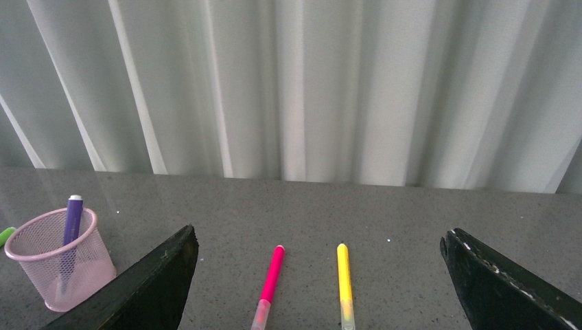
Question: Does the point at x=95, y=245 or the point at x=137, y=251 sit farther from the camera?
Answer: That would be the point at x=137, y=251.

Question: Quick check: how far is the point at x=418, y=102 from the point at x=476, y=81?
Answer: roughly 9.8 centimeters

Question: How much extra distance from the camera does the point at x=275, y=127 have compared with the point at x=252, y=18?
Answer: Around 10.4 centimeters, I think.

Question: The point at x=476, y=81 is less than 110 centimeters from camera, true? Reply YES or NO.
Answer: YES.

Question: How far from the point at x=95, y=245 is the point at x=452, y=240?
Answer: Estimated: 41.1 centimeters.

Question: What's the range from the camera to the point at x=452, y=240?
Answer: 9.4 centimeters or so.

Question: What's the depth to the point at x=418, y=102?
Answer: It's about 54.0 centimeters away.

